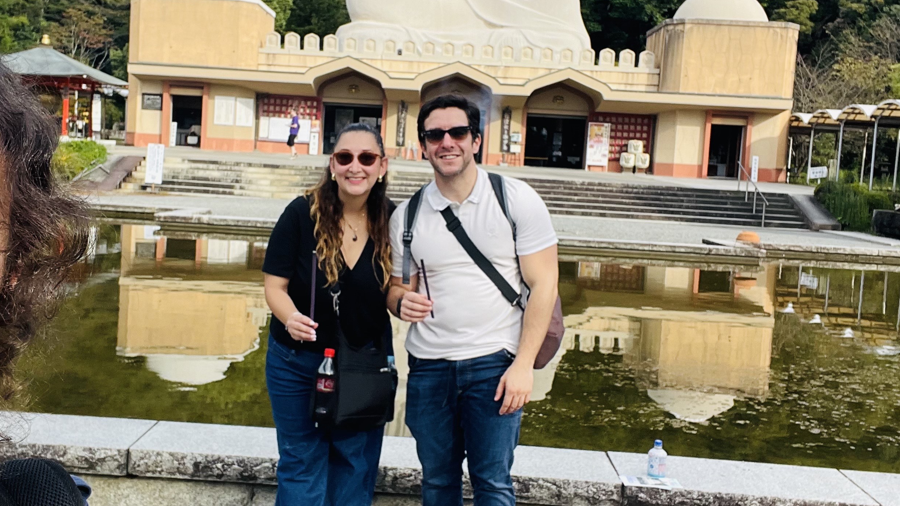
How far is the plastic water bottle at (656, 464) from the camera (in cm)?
333.4
